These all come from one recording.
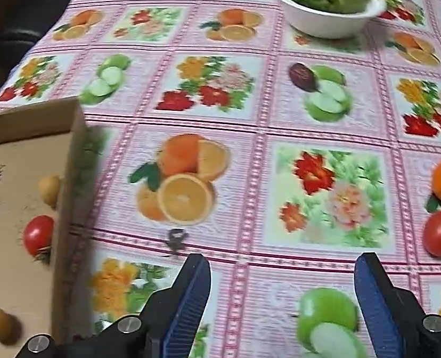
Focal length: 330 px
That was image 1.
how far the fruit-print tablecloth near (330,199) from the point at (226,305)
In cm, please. 11.2 centimetres.
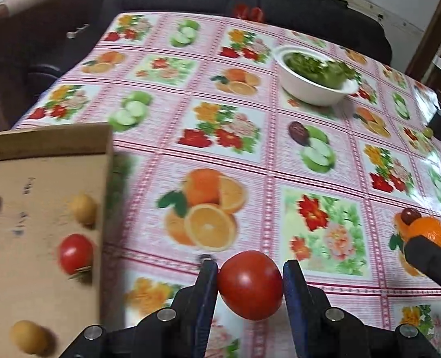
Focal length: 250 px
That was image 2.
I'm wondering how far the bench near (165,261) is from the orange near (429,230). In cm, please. 19.5 centimetres.
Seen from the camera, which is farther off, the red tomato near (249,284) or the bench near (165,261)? The bench.
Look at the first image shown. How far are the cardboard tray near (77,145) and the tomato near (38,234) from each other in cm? 9.0 centimetres.
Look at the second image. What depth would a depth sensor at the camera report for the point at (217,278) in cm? 11.6 centimetres.
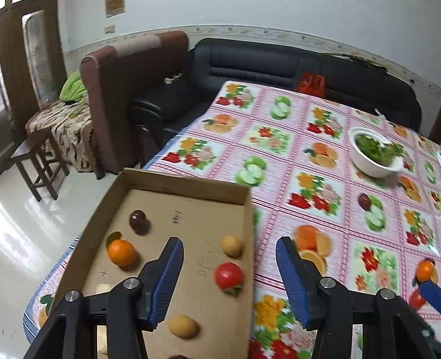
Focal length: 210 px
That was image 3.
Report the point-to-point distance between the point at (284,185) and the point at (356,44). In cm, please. 160.0 centimetres.
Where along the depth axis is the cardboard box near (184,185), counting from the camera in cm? 31.6 centimetres.
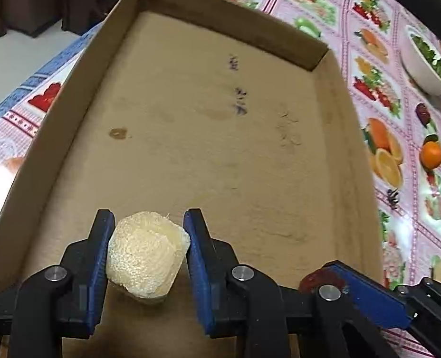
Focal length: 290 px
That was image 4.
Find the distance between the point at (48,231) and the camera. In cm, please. 13.1 centimetres.
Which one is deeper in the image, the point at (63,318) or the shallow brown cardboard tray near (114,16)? The shallow brown cardboard tray near (114,16).
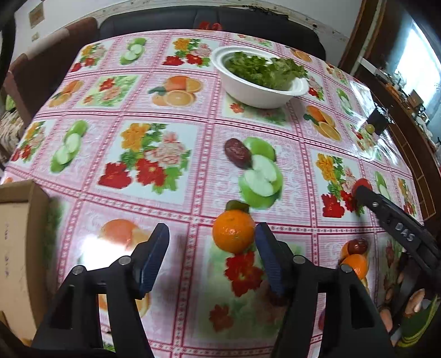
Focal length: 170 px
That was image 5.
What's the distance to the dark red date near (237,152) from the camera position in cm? 16.8 centimetres.
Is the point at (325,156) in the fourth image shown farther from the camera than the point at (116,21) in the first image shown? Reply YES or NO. NO.
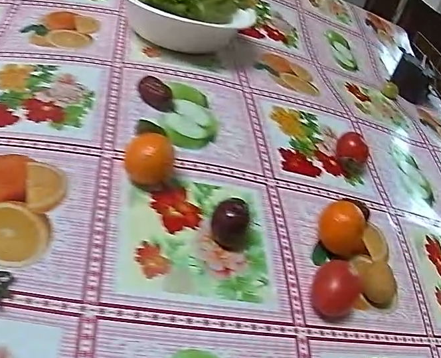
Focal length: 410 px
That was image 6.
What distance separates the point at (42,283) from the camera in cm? 19.3 centimetres.
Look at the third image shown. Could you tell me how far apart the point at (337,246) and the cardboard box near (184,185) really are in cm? 24.8 centimetres.
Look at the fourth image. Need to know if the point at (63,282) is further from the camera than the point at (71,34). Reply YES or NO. NO.
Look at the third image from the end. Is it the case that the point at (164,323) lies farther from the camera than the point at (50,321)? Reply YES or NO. YES.
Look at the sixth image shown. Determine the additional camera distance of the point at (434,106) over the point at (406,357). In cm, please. 34.4 centimetres.
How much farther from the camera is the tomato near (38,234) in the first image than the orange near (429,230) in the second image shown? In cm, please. 9.0 centimetres.
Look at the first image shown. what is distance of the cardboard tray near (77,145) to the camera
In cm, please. 26.7 centimetres.
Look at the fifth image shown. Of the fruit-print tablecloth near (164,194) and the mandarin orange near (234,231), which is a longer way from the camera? The fruit-print tablecloth.
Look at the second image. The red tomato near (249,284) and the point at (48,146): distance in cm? 25.4 centimetres.
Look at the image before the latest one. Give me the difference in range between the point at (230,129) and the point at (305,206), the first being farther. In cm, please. 3.5 centimetres.
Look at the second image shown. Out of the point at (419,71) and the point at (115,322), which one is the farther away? The point at (419,71).
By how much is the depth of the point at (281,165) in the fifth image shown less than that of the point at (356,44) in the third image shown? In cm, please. 95.6 centimetres.
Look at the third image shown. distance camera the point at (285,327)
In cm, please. 19.0 centimetres.
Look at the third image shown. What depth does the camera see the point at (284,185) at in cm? 36.1 centimetres.
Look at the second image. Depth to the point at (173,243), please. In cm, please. 20.1 centimetres.
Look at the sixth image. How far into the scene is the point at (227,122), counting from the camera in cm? 34.9 centimetres.
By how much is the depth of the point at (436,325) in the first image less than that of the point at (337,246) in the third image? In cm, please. 20.5 centimetres.
